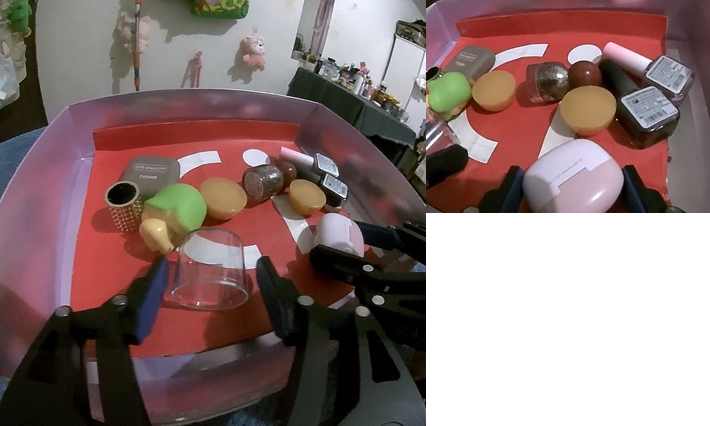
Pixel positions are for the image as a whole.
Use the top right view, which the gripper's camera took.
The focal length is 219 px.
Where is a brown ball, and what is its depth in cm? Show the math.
Pixel: (586, 74)
Edges: (568, 76), (601, 72)
Size in the image = √((601 - 568)² + (76 - 72)²) = 33 px
True size ≈ 2.4 cm
Distance = focal length × true size / size in the image = 219 × 2.4 / 33 = 15.9 cm
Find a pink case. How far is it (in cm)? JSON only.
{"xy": [572, 185], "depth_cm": 10.1}
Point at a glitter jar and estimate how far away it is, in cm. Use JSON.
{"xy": [547, 81], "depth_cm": 16.0}
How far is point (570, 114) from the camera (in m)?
0.143
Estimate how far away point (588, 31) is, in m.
0.217
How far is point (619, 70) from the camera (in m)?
0.163
